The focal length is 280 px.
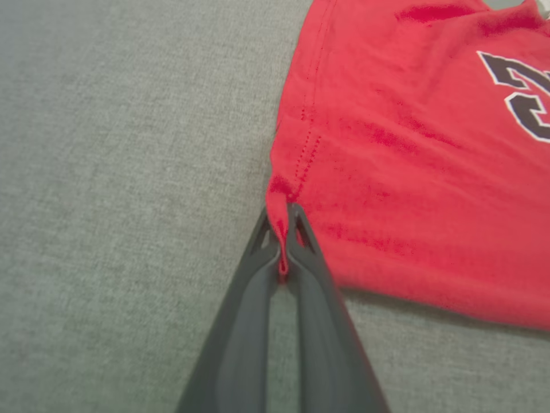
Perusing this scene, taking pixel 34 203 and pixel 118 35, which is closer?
pixel 34 203

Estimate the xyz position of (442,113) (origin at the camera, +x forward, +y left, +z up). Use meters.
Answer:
(0.152, -0.093, 0.052)

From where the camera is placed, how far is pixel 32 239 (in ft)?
0.320

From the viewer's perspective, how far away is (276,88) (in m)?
0.148

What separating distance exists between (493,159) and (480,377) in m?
0.103

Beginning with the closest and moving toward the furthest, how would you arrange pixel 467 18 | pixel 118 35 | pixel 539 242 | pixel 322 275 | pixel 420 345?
pixel 322 275
pixel 420 345
pixel 539 242
pixel 118 35
pixel 467 18

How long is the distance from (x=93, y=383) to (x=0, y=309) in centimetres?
4.0

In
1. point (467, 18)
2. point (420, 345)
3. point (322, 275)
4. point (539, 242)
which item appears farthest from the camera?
point (467, 18)

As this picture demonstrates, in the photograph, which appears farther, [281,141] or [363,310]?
[281,141]

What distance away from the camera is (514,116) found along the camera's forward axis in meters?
0.157

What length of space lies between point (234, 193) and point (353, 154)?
57mm

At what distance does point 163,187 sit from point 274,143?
2.03 inches

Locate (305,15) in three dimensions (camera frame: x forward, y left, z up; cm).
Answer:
(19.4, -2.2, 13.6)

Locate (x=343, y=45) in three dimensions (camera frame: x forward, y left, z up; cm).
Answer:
(16.8, -4.3, 10.0)

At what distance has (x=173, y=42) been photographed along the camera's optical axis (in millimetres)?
156

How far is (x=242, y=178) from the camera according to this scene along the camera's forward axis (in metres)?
0.119

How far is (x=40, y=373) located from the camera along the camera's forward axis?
0.271ft

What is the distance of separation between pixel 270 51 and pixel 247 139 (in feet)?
0.238

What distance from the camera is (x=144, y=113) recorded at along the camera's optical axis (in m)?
0.127

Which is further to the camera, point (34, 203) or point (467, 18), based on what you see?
point (467, 18)

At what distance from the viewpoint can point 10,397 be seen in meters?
0.079

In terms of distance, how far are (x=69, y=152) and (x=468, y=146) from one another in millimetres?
187

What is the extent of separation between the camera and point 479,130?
0.487ft
